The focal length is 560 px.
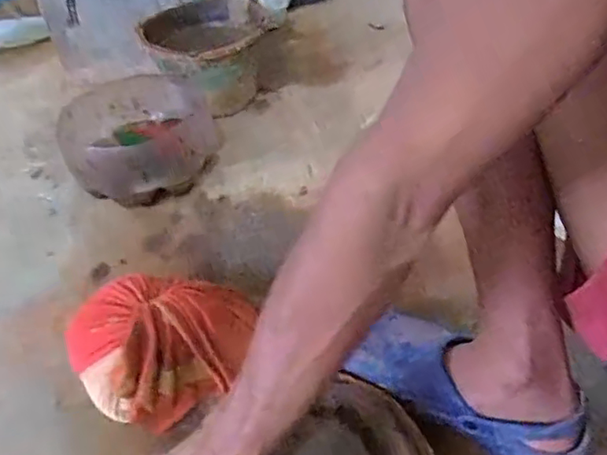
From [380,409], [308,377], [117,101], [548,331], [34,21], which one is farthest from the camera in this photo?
[34,21]

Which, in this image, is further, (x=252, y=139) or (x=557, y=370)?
(x=252, y=139)

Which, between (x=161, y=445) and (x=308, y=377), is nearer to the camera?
(x=308, y=377)

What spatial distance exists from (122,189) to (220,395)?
1.260ft

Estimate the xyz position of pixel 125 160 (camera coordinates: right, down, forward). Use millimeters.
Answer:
(-266, -101, 822)

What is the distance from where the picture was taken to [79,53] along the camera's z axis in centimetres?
128.3

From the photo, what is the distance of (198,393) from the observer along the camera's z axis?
24.81 inches

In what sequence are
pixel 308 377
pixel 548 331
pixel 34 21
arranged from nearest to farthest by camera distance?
pixel 308 377 → pixel 548 331 → pixel 34 21

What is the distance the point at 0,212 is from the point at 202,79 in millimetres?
417

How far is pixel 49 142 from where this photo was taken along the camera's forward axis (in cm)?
108.0

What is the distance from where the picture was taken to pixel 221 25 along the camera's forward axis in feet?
3.78

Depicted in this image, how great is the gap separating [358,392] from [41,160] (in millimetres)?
776

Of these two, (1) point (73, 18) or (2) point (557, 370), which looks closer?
(2) point (557, 370)

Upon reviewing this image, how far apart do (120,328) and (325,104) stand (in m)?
0.61

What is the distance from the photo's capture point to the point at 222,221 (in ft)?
2.74

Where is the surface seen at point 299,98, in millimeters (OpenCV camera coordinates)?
(-9, -255, 1087)

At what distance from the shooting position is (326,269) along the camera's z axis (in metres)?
0.38

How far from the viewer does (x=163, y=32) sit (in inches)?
43.34

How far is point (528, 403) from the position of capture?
0.51m

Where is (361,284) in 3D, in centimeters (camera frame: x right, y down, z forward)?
(3.8, 3.7, 37.6)

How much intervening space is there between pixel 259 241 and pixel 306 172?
197 millimetres

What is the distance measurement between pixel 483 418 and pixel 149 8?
117.2cm

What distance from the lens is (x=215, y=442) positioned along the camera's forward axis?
44.2cm
